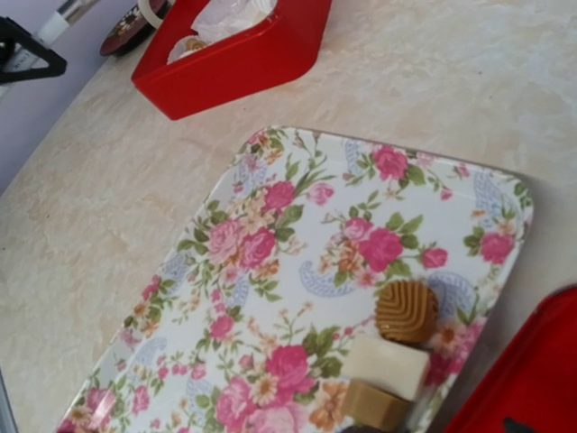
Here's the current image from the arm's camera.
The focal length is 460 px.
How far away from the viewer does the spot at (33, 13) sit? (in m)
0.685 m
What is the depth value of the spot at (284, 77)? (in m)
0.378 m
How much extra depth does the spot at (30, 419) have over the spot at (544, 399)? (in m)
0.180 m
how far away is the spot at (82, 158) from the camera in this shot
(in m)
0.562 m
